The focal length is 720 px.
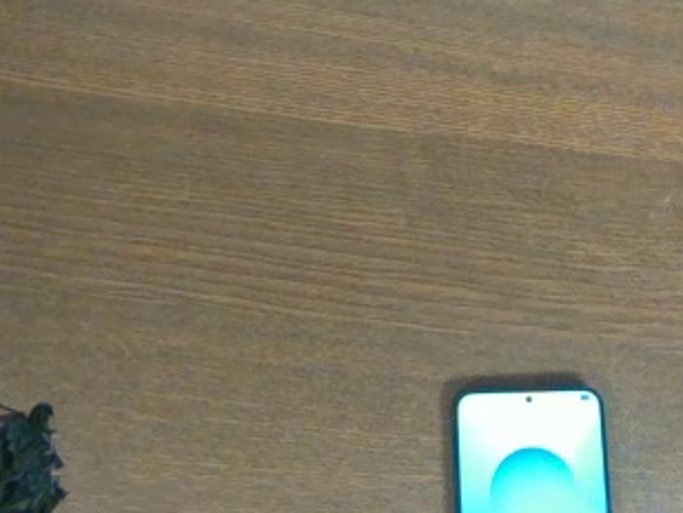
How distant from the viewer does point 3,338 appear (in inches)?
14.35

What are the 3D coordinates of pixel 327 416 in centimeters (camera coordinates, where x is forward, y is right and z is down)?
(36.1, -0.6, 7.8)

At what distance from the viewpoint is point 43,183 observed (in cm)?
37.8

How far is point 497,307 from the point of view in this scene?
0.373m

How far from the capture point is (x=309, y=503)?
13.94 inches

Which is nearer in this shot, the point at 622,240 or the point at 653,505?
the point at 653,505

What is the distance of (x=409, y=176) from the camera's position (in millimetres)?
384

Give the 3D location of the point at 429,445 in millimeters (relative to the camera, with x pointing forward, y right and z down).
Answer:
(360, 44, 92)

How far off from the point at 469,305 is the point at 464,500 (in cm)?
9.5

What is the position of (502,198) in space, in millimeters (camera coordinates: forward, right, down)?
(383, 87, -31)

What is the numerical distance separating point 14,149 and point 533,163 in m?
0.273

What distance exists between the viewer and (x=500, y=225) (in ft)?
1.249

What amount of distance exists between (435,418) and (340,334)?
0.208ft

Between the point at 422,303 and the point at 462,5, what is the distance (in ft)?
0.567

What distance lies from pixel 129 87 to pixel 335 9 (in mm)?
120

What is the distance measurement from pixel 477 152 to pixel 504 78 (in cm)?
4.7

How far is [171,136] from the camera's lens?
1.260 ft

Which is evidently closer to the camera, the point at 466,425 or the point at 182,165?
the point at 466,425

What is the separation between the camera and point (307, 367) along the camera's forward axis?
1.199ft

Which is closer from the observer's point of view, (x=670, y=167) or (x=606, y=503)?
(x=606, y=503)

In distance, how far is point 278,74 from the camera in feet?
1.286
